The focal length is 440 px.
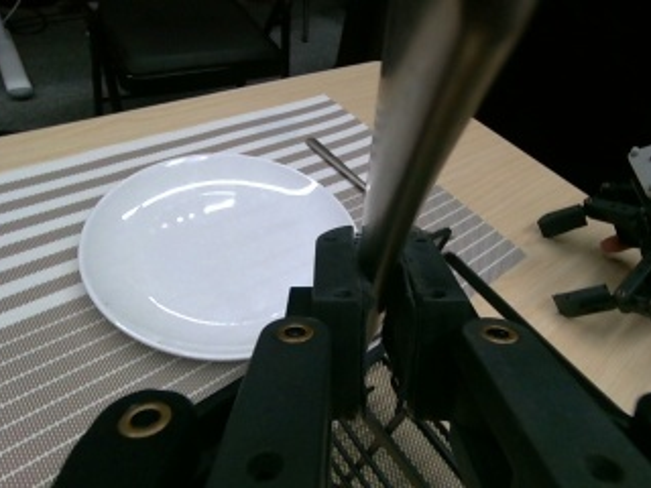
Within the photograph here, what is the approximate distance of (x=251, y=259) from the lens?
33.6 centimetres

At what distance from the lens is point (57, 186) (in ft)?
1.188

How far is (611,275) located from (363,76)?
37.7cm

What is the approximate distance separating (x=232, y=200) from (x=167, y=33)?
0.832 metres

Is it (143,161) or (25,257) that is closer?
(25,257)

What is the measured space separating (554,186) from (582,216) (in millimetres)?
100

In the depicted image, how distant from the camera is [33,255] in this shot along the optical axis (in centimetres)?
31.2

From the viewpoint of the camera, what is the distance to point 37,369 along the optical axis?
10.22 inches

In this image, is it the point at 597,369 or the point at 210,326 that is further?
the point at 597,369

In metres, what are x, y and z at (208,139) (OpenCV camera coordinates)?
(-0.115, -0.103, 0.436)

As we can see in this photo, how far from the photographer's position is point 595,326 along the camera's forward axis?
352 millimetres

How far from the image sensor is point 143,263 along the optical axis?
12.45 inches

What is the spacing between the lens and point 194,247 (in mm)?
335

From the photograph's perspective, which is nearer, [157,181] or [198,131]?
[157,181]

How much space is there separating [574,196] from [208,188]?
1.261 ft

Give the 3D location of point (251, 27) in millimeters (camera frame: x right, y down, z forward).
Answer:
(-186, -545, 1111)

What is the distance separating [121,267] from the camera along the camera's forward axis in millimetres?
308
